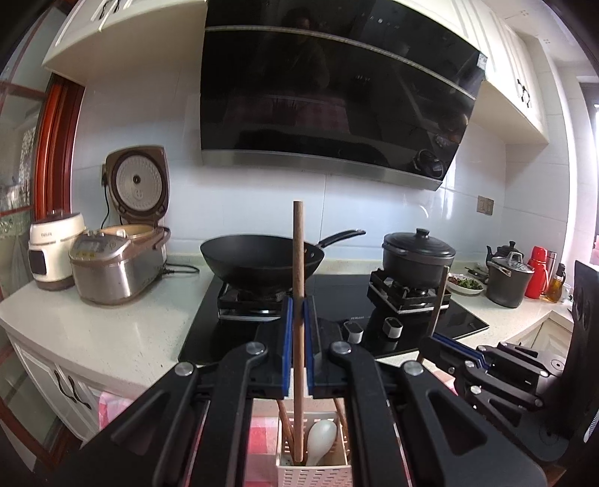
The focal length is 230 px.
the camera and the point at (178, 353) more than 30 centimetres apart?
=> yes
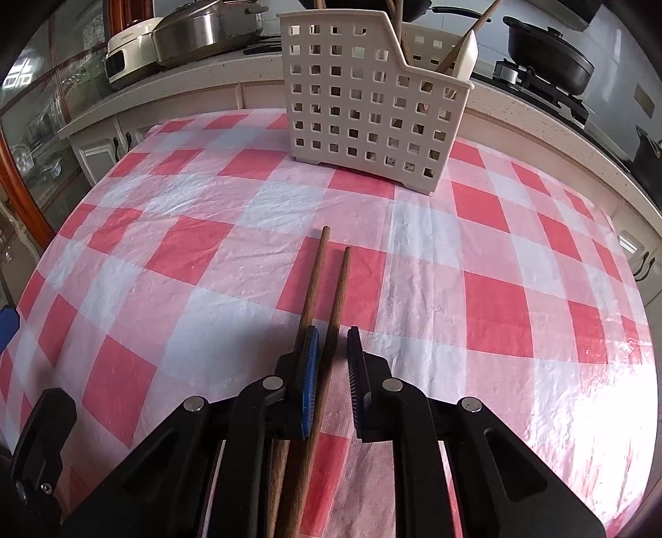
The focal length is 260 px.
the camera and the point at (424, 202) more than 35 centimetres apart?
=> no
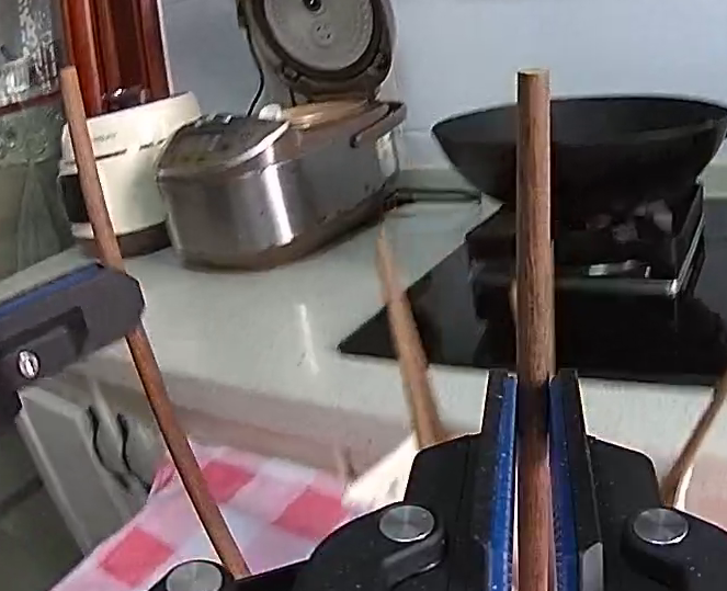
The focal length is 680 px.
the camera and the point at (540, 484) more than 5.8 centimetres apart?
=> yes
